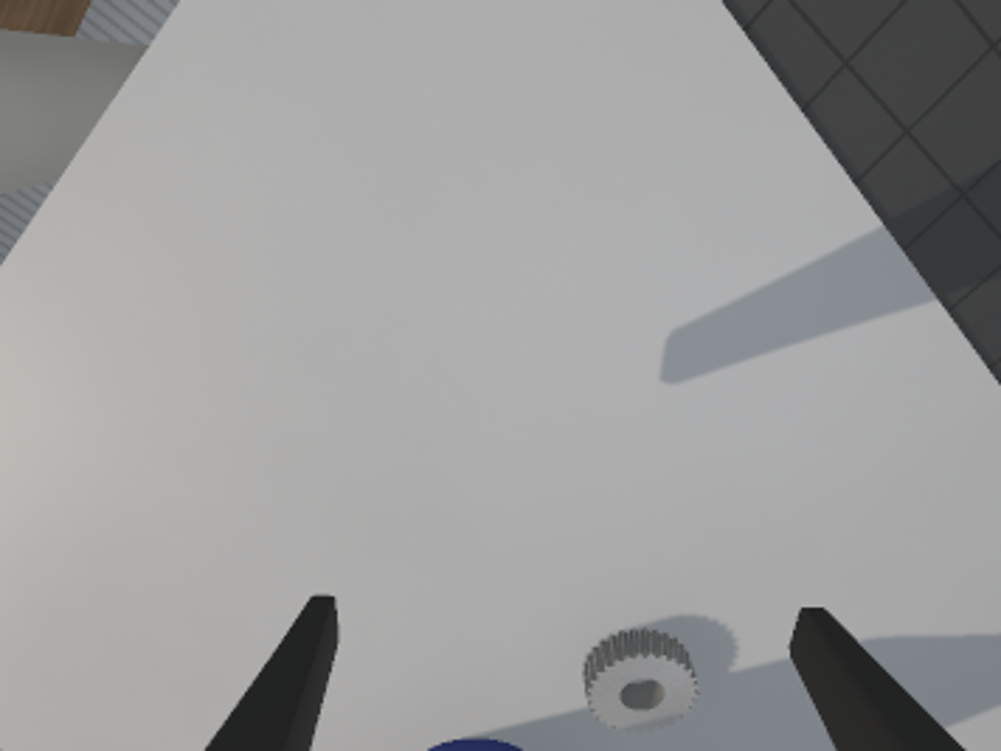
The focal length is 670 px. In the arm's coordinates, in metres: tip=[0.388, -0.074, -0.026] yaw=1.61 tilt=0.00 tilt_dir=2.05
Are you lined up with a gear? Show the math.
Gear: at (645, 696)
Spot straight below the gripper: (545, 476)
Error right in the picture ~ 0.034 m
Error up in the picture ~ -0.073 m
Picture right, in the arm's axes = (cos(yaw), sin(yaw)) = (cos(1.61), sin(1.61)) = (-0.039, 0.999)
Picture up, in the arm's axes = (-sin(yaw), cos(yaw)) = (-0.999, -0.039)
Move = error right * picture right + error up * picture up = 0.034 * (-0.039, 0.999) + (-0.073) * (-0.999, -0.039) = (0.072, 0.037) m
New position = tip + move = (0.388, -0.074) + (0.072, 0.037) = (0.460, -0.037) m
Distance to move = sqrt(0.072**2 + 0.037**2) = 0.081 m
Lined up (within 0.02 m)? 0.081 >= 0.02, so no
